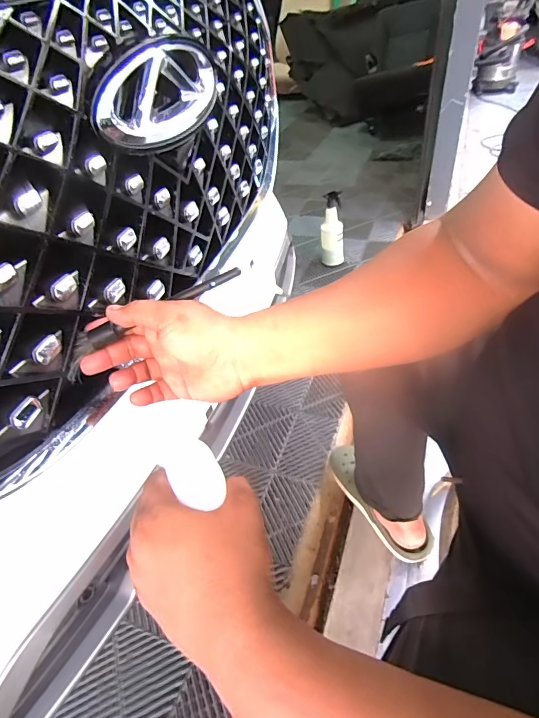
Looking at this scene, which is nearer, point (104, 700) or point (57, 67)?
point (57, 67)

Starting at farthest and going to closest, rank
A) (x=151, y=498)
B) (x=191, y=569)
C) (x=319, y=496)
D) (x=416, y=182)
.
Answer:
1. (x=416, y=182)
2. (x=319, y=496)
3. (x=151, y=498)
4. (x=191, y=569)

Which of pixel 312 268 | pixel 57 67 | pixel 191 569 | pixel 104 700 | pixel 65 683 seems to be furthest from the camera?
pixel 312 268

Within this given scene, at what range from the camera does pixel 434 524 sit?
0.92 metres

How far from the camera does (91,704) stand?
0.72 meters

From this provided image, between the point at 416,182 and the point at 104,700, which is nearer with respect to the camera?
the point at 104,700

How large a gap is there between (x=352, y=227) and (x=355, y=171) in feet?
2.35

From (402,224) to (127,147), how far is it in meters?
1.87

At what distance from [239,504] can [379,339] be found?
0.604ft

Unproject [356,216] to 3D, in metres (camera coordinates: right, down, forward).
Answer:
(0.443, -0.726, 2.073)

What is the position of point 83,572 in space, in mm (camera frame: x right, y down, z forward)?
(-211, 241, 459)

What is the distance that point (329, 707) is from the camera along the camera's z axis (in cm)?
20.2

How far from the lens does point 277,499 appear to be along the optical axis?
0.98 m

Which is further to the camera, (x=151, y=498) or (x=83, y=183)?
(x=83, y=183)

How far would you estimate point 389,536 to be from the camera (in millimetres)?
841

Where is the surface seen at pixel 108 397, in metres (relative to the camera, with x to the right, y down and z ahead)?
(-0.174, 0.042, 0.439)

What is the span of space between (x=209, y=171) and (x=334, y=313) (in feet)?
1.00

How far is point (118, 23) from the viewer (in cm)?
37.3

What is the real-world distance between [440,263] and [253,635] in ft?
1.01

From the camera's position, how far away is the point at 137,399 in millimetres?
384

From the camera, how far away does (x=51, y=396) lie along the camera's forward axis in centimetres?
39.1

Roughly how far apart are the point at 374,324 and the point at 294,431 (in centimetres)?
78.1

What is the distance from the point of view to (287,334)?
354 mm
